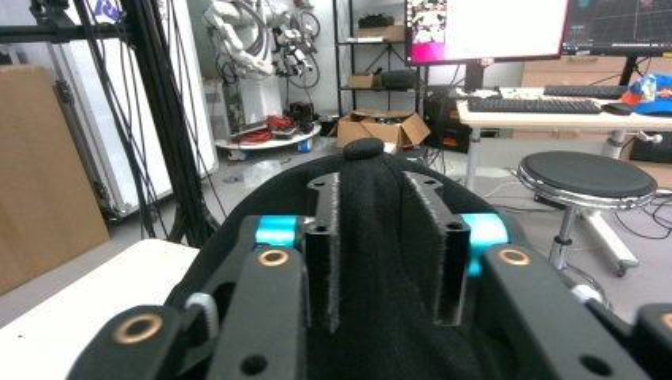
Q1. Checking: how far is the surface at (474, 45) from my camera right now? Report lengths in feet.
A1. 4.8 ft.

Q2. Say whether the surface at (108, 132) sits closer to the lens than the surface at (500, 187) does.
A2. Yes.

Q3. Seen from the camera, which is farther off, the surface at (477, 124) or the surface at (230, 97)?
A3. The surface at (230, 97).

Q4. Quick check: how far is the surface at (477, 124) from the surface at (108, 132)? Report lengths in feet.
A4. 5.9 ft.

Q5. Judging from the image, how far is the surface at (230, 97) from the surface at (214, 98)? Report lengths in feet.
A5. 0.6 ft.

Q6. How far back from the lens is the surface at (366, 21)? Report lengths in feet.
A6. 9.9 ft.

